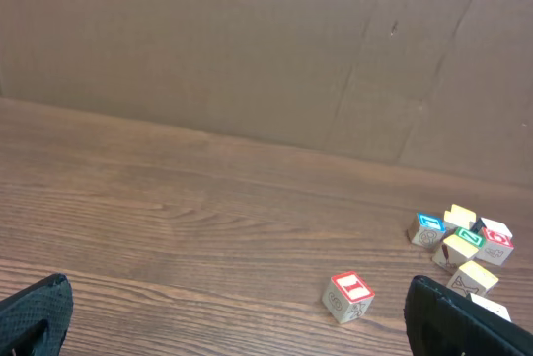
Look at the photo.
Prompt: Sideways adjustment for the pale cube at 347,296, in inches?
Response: right 3.9 inches

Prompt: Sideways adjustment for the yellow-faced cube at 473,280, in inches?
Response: right 9.6 inches

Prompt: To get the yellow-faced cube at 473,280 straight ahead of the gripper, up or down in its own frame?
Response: down

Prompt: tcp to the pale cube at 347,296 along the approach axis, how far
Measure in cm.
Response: 13.5 centimeters

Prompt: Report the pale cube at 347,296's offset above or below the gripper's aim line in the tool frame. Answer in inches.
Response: down 5.6 inches

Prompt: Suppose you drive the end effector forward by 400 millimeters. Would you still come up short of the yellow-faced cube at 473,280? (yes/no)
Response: no

